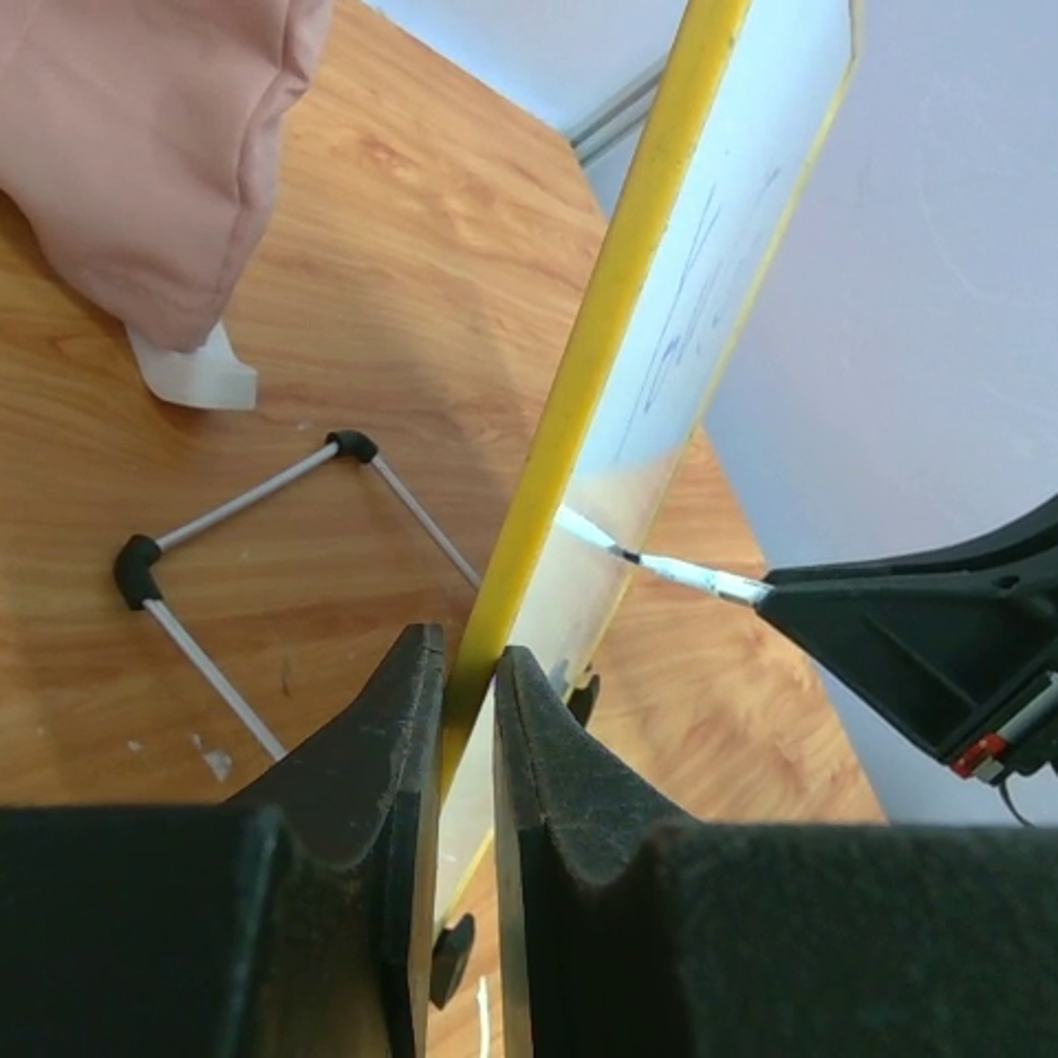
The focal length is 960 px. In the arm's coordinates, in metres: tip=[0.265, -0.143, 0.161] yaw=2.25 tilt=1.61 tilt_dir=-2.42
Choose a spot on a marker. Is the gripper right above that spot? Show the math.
Marker: pixel (713, 583)
Going straight down, the gripper lands at: (468, 657)
Error right in the picture ≈ 0.165 m
Error up in the picture ≈ 0.142 m
Picture right, in the arm's axes = (cos(yaw), sin(yaw)) = (cos(2.25), sin(2.25)) = (-0.628, 0.778)
Picture up, in the arm's axes = (-sin(yaw), cos(yaw)) = (-0.778, -0.628)
Move = error right × picture right + error up × picture up = 0.165 × (-0.628, 0.778) + 0.142 × (-0.778, -0.628) = (-0.214, 0.039) m
Target = tip + move = (0.265, -0.143) + (-0.214, 0.039) = (0.051, -0.104) m
Distance to move = √((-0.214)² + 0.039²) = 0.218 m
Lined up (within 0.02 m)? 0.218 ≥ 0.02, so no
